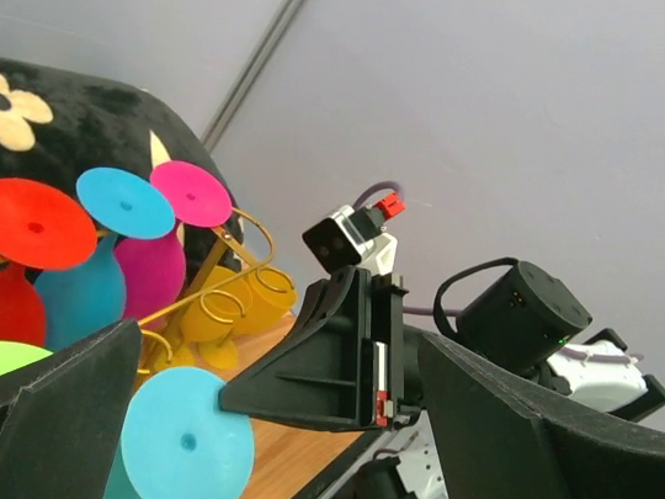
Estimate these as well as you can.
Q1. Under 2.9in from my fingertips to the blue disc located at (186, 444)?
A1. Nope

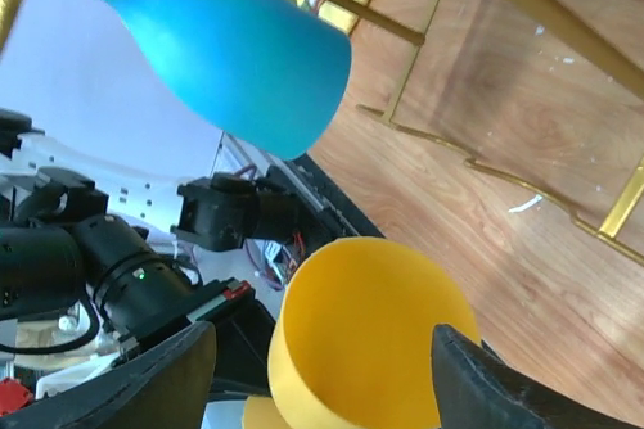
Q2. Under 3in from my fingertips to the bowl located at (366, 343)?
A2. Yep

